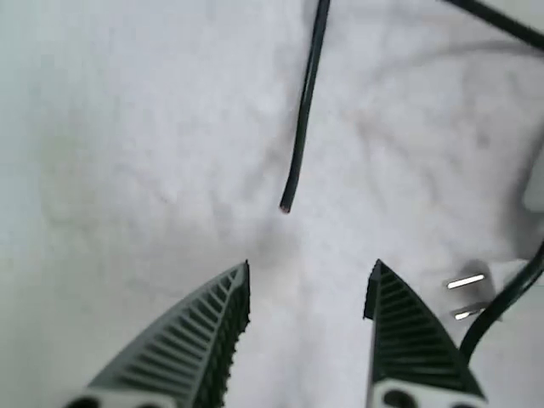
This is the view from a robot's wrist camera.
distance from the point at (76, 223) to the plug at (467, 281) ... 0.16 m
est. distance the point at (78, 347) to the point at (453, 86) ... 0.19 m
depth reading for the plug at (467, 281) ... 0.15 m
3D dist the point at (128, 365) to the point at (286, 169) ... 0.09 m
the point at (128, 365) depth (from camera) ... 0.09 m
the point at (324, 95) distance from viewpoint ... 0.15 m
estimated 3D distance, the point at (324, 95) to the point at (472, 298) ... 0.10 m
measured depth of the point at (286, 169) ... 0.15 m
